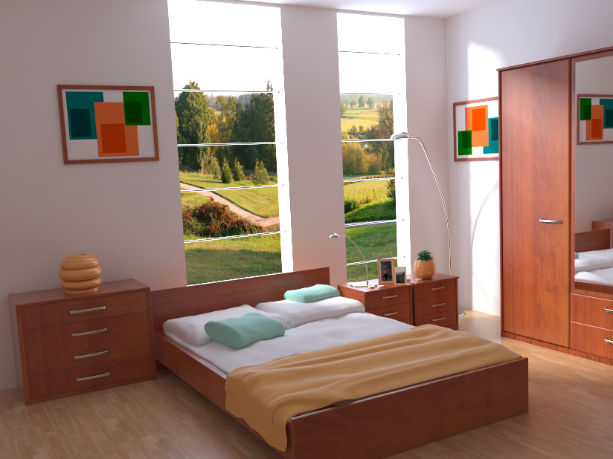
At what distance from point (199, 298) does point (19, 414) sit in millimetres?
1363

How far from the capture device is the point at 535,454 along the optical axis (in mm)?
2995

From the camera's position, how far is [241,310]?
177 inches

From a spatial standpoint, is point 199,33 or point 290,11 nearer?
point 290,11

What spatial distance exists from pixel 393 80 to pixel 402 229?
1.32 m

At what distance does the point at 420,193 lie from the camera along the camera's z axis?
5.89 m

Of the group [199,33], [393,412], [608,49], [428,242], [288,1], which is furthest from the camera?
[199,33]

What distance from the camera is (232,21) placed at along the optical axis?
7.07 m

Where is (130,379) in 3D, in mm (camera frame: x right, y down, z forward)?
(-1143, 974, 4263)

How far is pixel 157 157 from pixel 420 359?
2367 mm

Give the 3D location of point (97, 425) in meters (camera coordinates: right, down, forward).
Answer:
(-1.14, 1.07, 3.59)

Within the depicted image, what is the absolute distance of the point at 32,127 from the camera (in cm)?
425

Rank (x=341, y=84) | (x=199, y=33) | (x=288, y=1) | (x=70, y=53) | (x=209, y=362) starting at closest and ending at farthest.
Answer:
(x=209, y=362) → (x=70, y=53) → (x=288, y=1) → (x=199, y=33) → (x=341, y=84)

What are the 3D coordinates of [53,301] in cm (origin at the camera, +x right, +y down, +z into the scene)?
(-154, 44, 399)

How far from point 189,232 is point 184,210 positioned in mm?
245

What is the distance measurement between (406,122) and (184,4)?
82.9 inches

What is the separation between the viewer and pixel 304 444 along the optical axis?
9.23 ft

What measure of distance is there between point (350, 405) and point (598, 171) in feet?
7.74

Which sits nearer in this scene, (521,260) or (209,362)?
(209,362)

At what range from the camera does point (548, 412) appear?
3483mm

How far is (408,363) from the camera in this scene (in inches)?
132

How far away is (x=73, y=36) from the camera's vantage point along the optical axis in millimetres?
4349

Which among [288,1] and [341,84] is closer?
[288,1]
